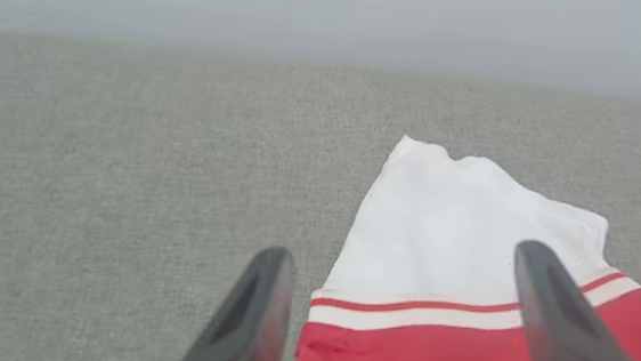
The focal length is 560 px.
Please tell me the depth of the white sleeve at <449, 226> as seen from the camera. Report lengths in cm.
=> Its depth is about 29.5 cm.
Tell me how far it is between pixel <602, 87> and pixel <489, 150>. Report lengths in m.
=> That's roughly 0.338 m.
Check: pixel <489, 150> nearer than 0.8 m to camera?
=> Yep
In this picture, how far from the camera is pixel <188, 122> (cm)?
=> Estimated at 36.5 cm.
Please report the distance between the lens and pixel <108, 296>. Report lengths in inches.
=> About 10.6 in from the camera.
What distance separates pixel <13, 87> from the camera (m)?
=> 0.385 m or so.
